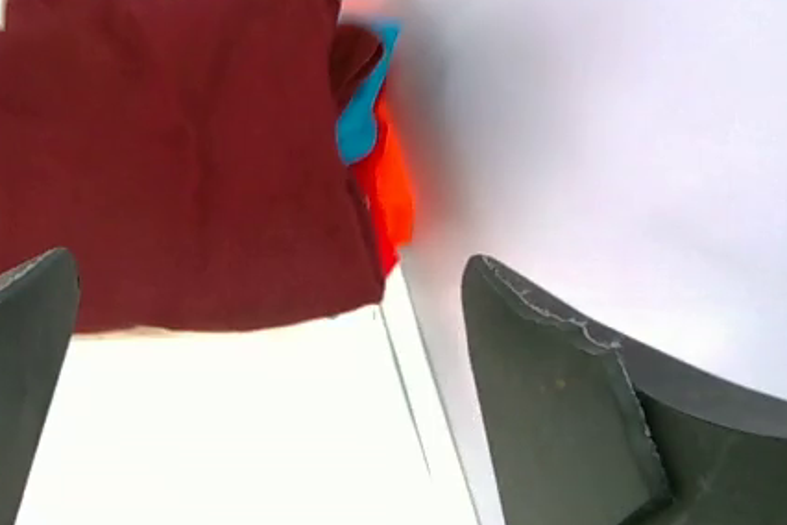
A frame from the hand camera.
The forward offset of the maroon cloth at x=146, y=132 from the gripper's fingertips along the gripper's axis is 7.5 inches.
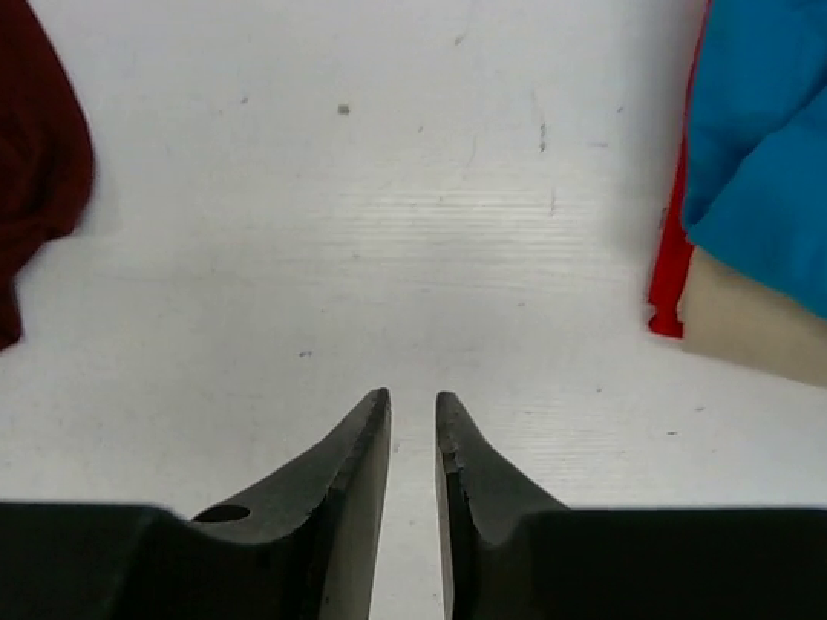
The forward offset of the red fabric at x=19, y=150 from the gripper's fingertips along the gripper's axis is 8.2 inches.
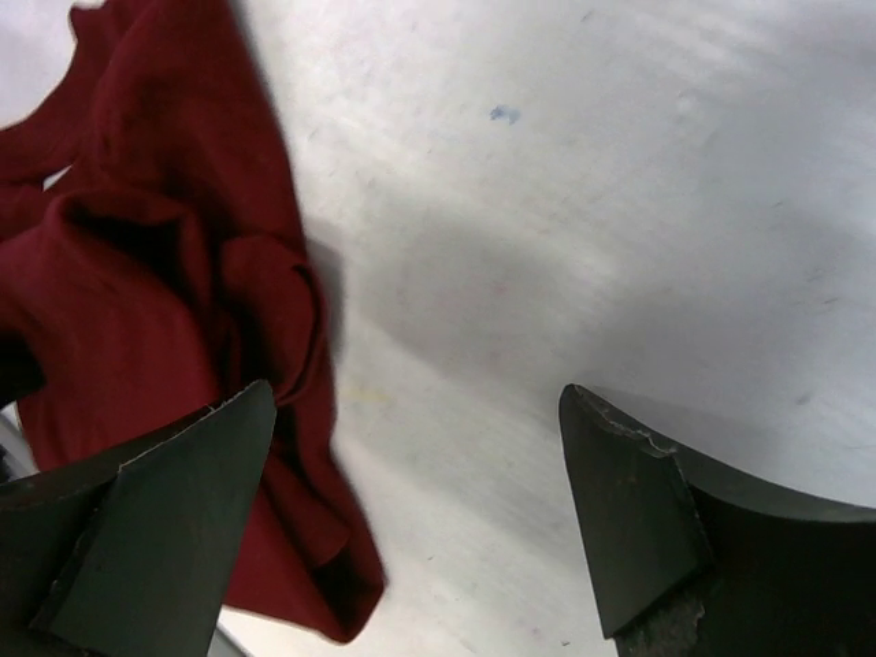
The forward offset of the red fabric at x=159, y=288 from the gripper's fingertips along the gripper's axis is 1.8 inches.
